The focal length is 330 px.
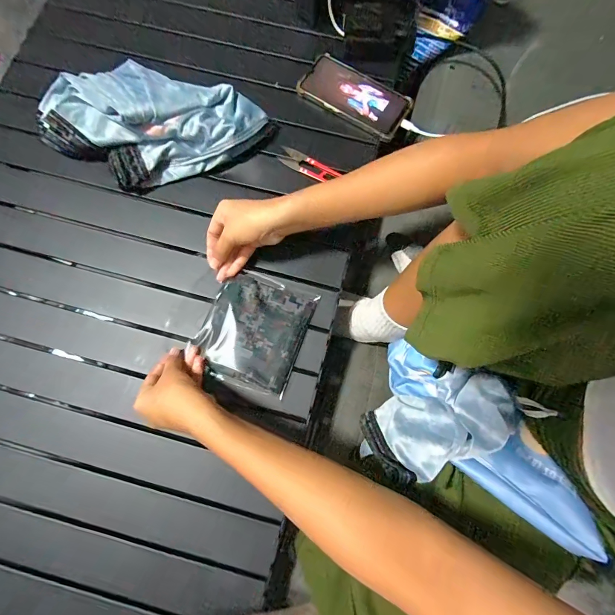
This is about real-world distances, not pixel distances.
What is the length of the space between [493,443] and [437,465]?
0.068 meters

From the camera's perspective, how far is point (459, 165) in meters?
0.314

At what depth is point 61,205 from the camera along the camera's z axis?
468mm

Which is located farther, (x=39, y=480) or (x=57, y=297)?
(x=57, y=297)

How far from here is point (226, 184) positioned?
48.5 cm

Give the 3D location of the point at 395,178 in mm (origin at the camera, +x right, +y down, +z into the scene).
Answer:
(91, -133, 340)

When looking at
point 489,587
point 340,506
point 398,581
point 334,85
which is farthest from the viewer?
point 334,85

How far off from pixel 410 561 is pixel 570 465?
231 mm

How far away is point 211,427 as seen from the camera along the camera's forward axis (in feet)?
0.973

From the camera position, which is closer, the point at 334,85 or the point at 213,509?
the point at 213,509

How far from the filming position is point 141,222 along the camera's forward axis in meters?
0.465

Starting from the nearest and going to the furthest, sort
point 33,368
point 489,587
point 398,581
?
point 489,587, point 398,581, point 33,368

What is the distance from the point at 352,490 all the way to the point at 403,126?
0.490 meters

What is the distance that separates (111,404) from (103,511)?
11.9 cm

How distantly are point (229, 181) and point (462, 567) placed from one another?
494 mm

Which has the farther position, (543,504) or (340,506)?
(543,504)

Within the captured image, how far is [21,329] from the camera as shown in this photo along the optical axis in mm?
431

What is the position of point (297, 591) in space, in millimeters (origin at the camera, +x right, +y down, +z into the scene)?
(-11, 327, 380)

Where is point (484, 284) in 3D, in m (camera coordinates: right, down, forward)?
(0.126, -0.016, 0.235)

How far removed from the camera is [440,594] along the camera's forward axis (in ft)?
0.691

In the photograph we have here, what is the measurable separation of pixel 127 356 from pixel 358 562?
0.349 m

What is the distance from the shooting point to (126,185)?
1.503 ft

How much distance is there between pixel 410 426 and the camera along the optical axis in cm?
39.2
